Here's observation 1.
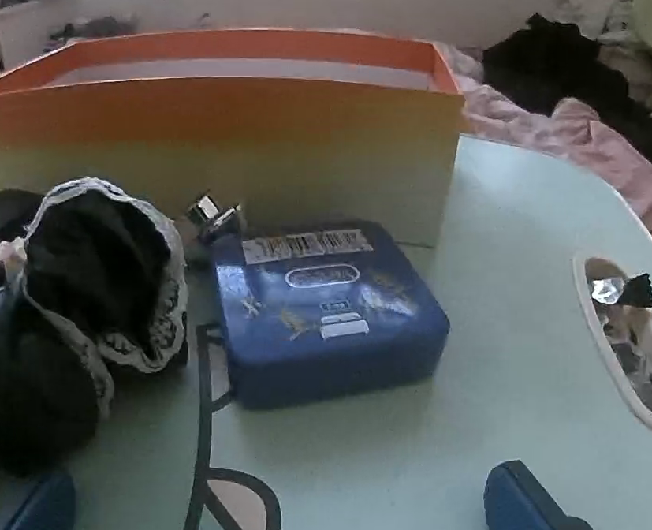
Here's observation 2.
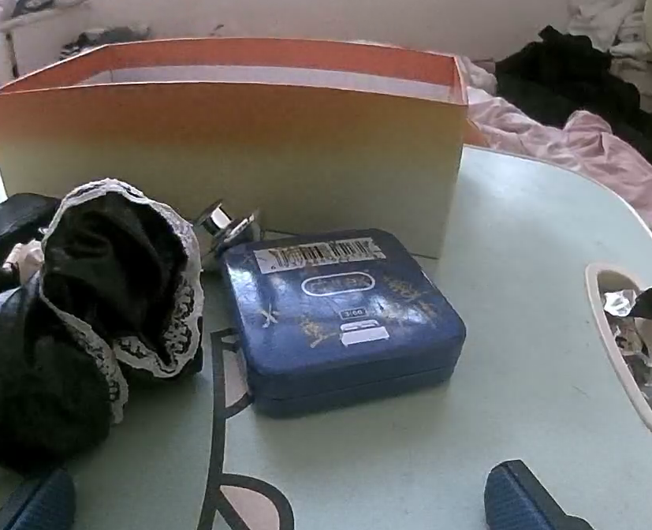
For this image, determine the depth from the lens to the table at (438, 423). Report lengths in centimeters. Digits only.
13.2
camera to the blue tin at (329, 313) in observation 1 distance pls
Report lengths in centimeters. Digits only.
13.6
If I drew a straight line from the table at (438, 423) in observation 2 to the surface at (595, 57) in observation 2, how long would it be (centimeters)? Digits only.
125.3
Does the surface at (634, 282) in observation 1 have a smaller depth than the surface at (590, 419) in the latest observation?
nope
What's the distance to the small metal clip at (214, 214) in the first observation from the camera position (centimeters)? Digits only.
17.5
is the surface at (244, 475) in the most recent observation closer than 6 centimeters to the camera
nope
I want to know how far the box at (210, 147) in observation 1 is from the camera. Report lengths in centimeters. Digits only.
17.7
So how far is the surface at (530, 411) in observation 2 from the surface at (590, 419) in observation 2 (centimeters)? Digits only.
2.2
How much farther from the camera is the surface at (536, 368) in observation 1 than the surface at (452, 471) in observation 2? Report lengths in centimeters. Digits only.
3.3
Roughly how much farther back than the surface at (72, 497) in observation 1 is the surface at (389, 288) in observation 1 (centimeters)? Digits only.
5.1
